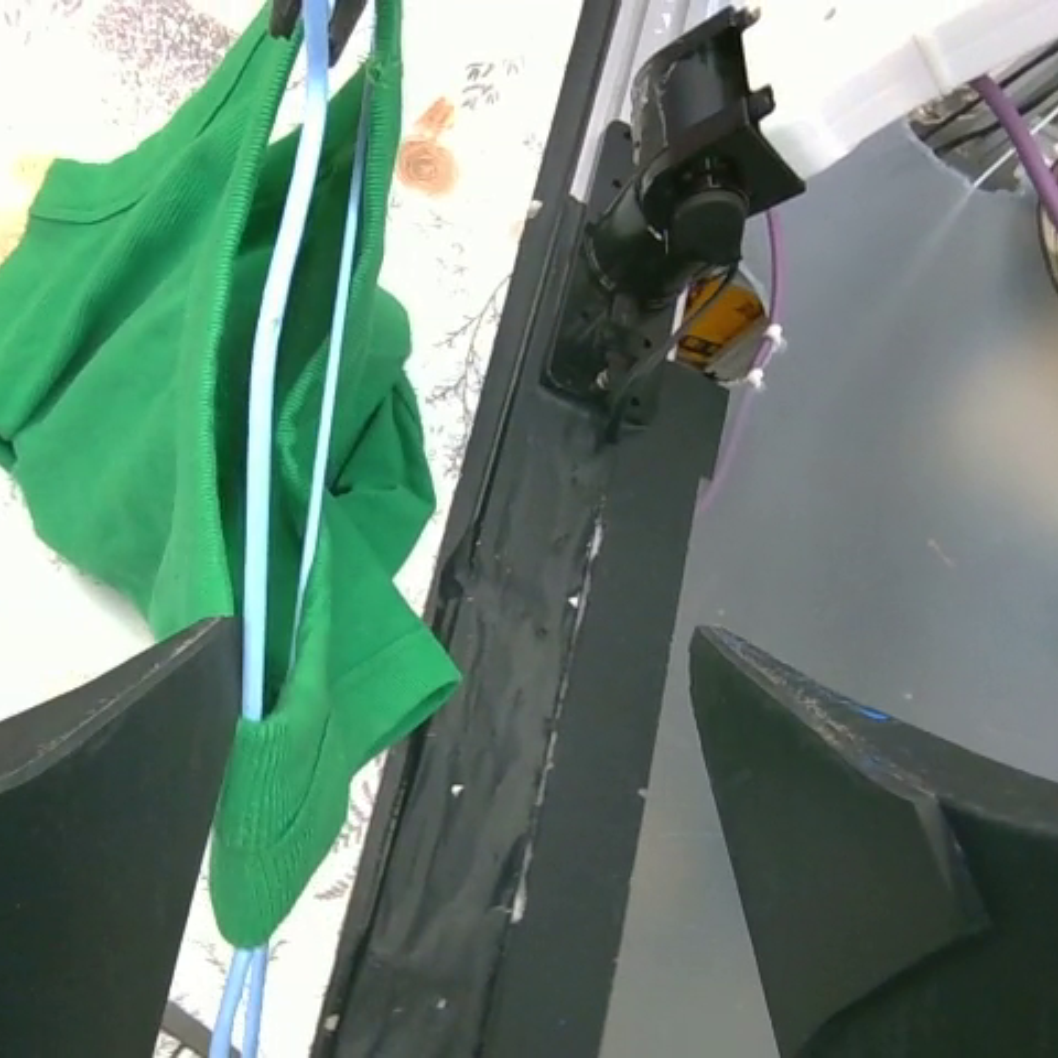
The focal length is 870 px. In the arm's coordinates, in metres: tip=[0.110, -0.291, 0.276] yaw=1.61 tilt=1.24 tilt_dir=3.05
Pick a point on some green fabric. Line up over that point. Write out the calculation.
Green fabric: at (104, 342)
Going straight down, the gripper lands at: (265, 759)
Offset right in the picture ≈ -0.082 m
Offset up in the picture ≈ 0.140 m
Picture right, in the arm's axes = (cos(yaw), sin(yaw)) = (cos(1.61), sin(1.61)) = (-0.039, 0.999)
Picture up, in the arm's axes = (-sin(yaw), cos(yaw)) = (-0.999, -0.039)
Move = offset right × picture right + offset up × picture up = -0.082 × (-0.039, 0.999) + 0.140 × (-0.999, -0.039) = (-0.137, -0.087) m
Target = tip + move = (0.110, -0.291) + (-0.137, -0.087) = (-0.027, -0.378) m
Distance to move = √((-0.137)² + (-0.087)²) = 0.162 m
Already lined up (within 0.02 m)? 0.162 ≥ 0.02, so no
